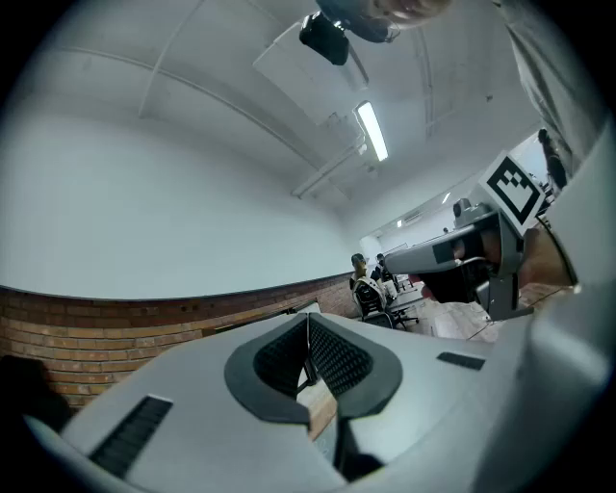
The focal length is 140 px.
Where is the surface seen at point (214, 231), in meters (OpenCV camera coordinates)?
(-0.674, -0.102, 0.944)

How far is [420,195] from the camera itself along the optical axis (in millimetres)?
2635

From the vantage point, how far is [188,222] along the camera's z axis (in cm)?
80.1

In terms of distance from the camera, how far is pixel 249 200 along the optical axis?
1365 millimetres

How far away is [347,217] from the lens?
346.7 cm

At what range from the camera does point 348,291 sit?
99.95 inches

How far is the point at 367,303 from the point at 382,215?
2239mm

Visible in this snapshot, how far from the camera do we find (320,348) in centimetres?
8.7

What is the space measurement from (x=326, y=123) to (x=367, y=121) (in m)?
0.624

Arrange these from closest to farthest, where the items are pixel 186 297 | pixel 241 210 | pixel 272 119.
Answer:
pixel 186 297 → pixel 241 210 → pixel 272 119

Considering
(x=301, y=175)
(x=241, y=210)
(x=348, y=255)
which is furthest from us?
(x=348, y=255)

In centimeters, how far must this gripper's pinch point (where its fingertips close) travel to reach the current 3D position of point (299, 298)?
150.5

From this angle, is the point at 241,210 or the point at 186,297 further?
the point at 241,210

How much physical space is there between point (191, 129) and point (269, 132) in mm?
876

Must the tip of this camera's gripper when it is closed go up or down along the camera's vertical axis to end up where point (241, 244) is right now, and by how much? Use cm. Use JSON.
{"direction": "up", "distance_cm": 6.5}

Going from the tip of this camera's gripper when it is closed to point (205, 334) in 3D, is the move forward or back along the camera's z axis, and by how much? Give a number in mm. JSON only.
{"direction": "forward", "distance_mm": 477}

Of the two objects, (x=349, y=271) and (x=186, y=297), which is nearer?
(x=186, y=297)

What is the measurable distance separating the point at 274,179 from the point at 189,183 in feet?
3.963

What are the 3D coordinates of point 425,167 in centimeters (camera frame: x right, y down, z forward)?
(266.3, -177.0, 249.3)

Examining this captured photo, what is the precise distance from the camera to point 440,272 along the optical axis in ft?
0.360

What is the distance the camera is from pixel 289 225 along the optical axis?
1733mm

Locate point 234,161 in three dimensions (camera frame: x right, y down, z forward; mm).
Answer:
(-822, -951, 1401)

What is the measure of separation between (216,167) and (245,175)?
0.358m

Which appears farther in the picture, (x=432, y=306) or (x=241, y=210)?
(x=432, y=306)

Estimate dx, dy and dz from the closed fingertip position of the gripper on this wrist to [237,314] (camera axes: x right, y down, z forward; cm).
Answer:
(-52.0, 45.0, 83.4)

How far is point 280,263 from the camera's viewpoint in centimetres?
135.2

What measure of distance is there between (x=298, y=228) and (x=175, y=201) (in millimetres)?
1353
